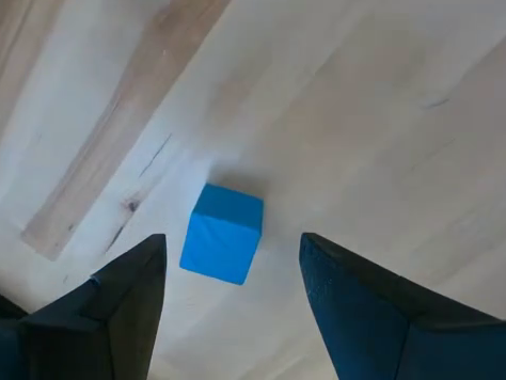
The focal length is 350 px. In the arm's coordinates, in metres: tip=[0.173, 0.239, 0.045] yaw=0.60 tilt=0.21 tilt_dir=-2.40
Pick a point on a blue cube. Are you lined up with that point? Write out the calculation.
Blue cube: pixel (224, 233)
Going straight down, the gripper lands at: (253, 187)
Gap right in the image ~ -0.009 m
Gap up in the image ~ -0.010 m
Image right, in the arm's axes = (cos(yaw), sin(yaw)) = (cos(0.60), sin(0.60)) = (0.825, 0.565)
Image up, in the arm's axes = (-sin(yaw), cos(yaw)) = (-0.565, 0.825)
Move = gap right * image right + gap up * image up = -0.009 * (0.825, 0.565) + (-0.010) * (-0.565, 0.825) = (-0.002, -0.013) m
Goal = tip + move = (0.173, 0.239) + (-0.002, -0.013) = (0.171, 0.226) m
Distance to move = sqrt((-0.002)**2 + (-0.013)**2) = 0.013 m
Lined up (within 0.02 m)? 0.013 < 0.02, so yes
